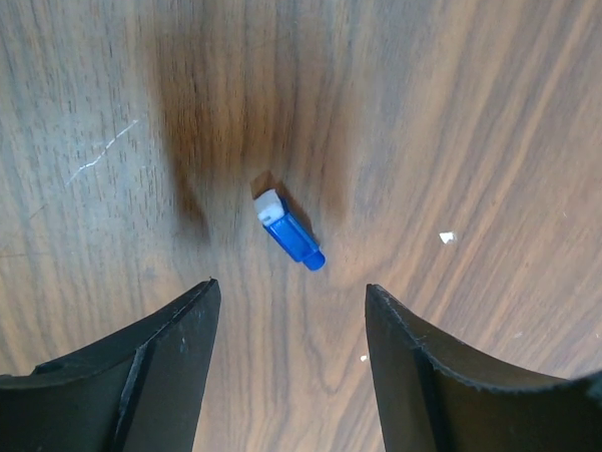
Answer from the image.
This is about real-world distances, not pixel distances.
Q: Checking: how far is the point at (337, 79) from the point at (502, 349)?
A: approx 20.7 centimeters
Q: Need depth of the point at (380, 55) from the camera.
A: That's 13.5 centimeters.
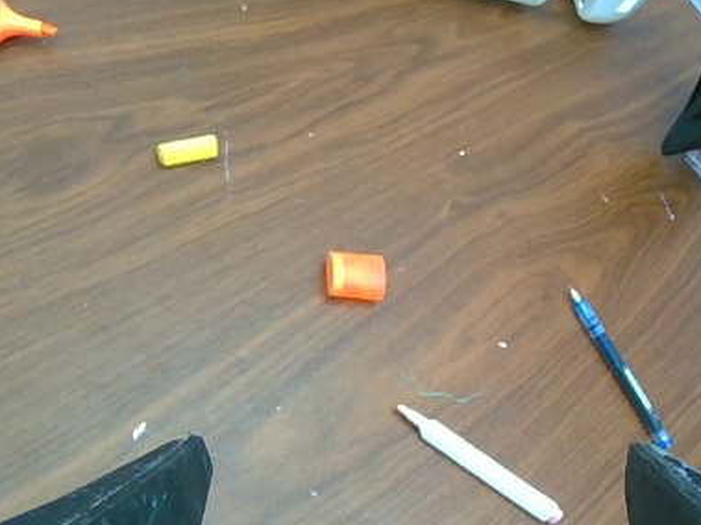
Q: Checking: how far is the point at (552, 102) from the point at (117, 161)?
A: approx 32.0 centimeters
Q: Need depth of the point at (552, 102) from the camera.
A: That's 55.3 centimeters.
